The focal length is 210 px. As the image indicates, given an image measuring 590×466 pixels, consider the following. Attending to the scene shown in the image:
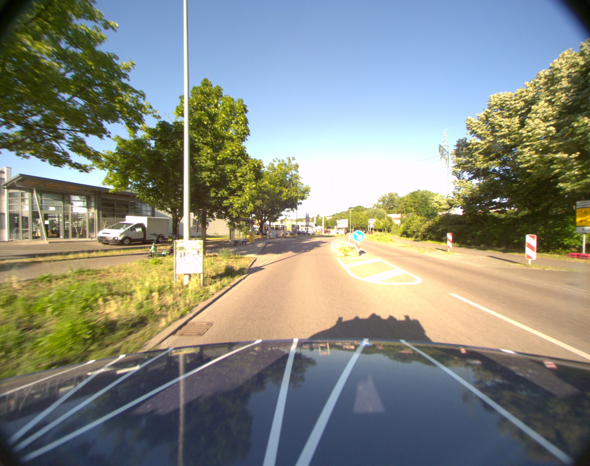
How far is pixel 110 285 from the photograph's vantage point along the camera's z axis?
555cm

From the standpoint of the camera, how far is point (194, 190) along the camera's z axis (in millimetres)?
8625

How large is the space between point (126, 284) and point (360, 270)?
7.70m

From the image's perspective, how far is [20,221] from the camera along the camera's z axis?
55.0 feet

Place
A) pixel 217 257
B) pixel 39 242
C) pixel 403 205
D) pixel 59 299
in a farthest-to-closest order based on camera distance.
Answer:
pixel 403 205, pixel 39 242, pixel 217 257, pixel 59 299

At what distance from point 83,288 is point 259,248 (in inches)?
488

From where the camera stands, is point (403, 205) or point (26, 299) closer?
point (26, 299)

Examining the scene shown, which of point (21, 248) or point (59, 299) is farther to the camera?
point (21, 248)

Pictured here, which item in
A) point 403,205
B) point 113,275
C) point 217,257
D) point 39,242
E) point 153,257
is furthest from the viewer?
point 403,205

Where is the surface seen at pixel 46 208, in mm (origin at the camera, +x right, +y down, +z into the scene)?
(-20983, -2245, 17412)

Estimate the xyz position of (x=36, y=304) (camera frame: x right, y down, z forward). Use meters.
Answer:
(-5.20, 1.38, 4.14)

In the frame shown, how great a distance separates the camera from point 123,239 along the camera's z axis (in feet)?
52.5

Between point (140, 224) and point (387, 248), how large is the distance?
21.5 metres

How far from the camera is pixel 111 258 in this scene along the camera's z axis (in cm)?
1002

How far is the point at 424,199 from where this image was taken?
62.0m

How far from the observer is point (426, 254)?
14.0 m

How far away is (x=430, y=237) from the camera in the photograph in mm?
25529

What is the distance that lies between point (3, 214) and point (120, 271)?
66.3ft

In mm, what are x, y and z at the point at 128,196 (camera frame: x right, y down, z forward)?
(-16457, -3832, 20374)

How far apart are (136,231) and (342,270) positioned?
17872 millimetres

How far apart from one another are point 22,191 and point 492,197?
37.2 m

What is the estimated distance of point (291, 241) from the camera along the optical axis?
3058 centimetres

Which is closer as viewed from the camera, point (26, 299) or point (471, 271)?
point (26, 299)
